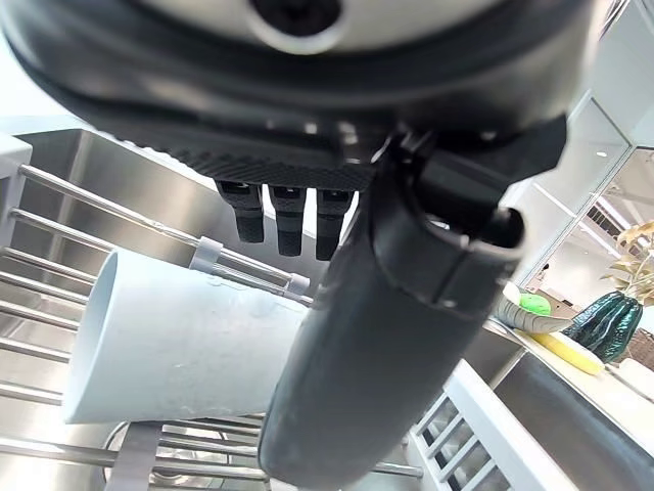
Query: Estimate depth: the point at (102, 406). Use millimetres.
Result: About 124 mm.
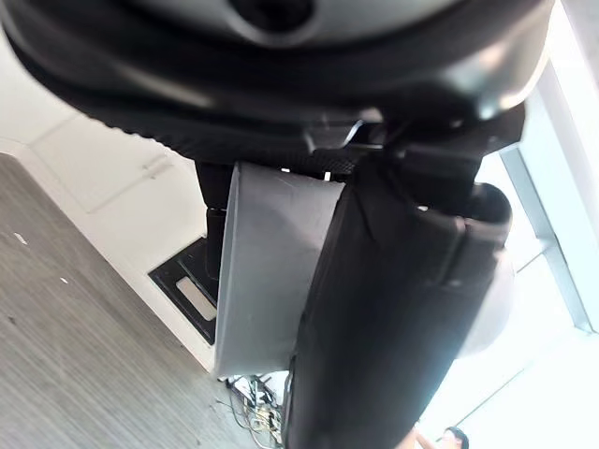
Query: Estimate depth: the point at (499, 332). Use millimetres.
Result: About 108 mm.
